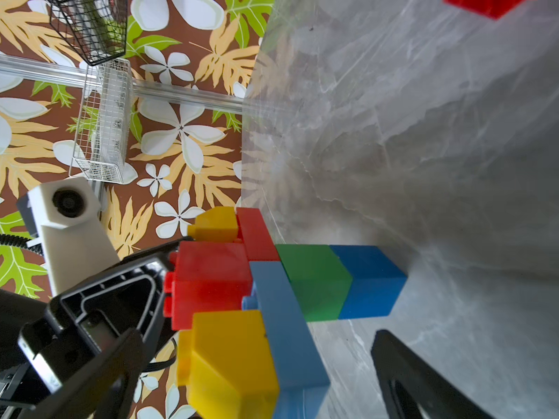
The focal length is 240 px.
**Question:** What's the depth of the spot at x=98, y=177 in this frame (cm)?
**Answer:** 57.2cm

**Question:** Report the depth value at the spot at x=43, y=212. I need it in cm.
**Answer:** 14.3cm

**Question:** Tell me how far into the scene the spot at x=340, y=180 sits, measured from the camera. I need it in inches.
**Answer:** 8.8in

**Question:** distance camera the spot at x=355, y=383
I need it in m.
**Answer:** 0.191m

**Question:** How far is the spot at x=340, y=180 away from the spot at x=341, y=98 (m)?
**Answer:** 0.072m

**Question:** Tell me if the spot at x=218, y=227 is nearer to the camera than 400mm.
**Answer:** Yes

